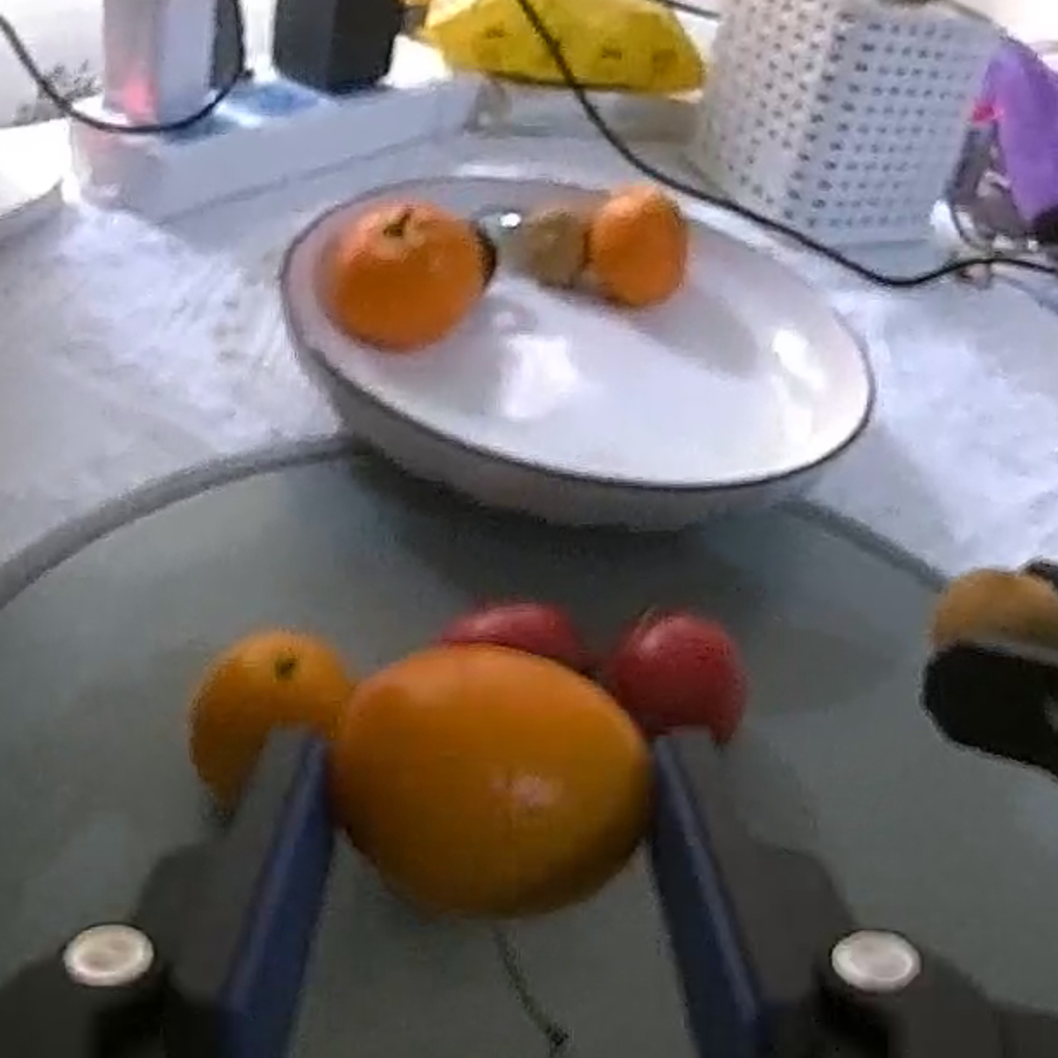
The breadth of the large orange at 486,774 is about 35 millimetres.
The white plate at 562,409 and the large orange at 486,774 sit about 208 millimetres from each other.
